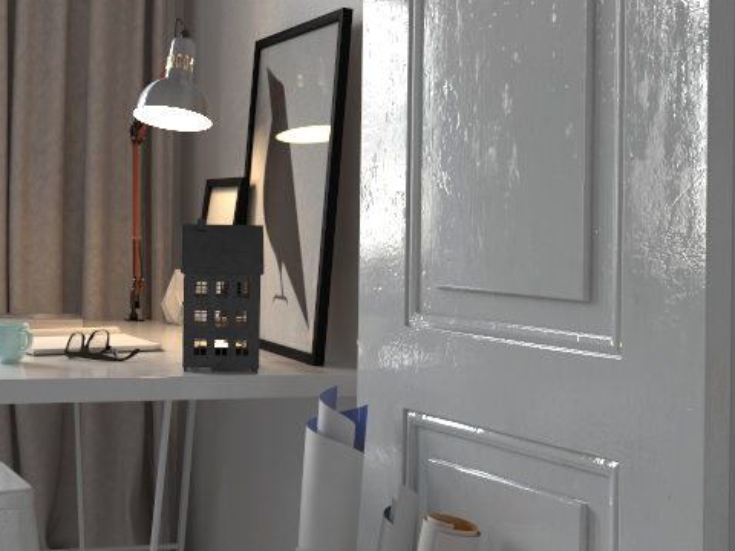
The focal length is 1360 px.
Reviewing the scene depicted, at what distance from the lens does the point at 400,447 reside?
74.1 inches

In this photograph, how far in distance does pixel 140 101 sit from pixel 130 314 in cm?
67

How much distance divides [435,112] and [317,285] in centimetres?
60

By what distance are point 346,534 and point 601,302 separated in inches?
20.1

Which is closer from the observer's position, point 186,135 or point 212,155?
point 212,155

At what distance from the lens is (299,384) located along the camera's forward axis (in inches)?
86.7

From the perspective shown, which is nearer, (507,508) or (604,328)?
(604,328)

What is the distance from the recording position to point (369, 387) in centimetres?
195

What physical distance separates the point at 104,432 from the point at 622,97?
6.76ft

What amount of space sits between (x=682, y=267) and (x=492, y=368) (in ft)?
1.12

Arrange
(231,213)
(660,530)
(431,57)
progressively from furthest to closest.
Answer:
(231,213), (431,57), (660,530)

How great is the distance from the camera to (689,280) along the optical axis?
142 cm

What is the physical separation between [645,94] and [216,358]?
96 cm

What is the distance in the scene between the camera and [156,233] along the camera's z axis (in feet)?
10.9

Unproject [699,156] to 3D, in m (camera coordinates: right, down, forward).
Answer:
(0.33, -0.12, 1.41)

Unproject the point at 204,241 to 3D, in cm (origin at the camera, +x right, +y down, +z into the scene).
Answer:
(-27, -6, 222)

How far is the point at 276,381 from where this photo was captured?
2185 millimetres

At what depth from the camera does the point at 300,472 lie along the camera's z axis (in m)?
2.66

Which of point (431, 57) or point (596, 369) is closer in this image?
point (596, 369)

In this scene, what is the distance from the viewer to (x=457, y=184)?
1.76 metres

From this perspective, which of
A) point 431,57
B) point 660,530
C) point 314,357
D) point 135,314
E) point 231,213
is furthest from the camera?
point 135,314

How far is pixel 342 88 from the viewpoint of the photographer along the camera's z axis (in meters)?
2.32

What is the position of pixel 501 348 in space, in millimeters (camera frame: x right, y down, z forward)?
(160, 87, 1687)
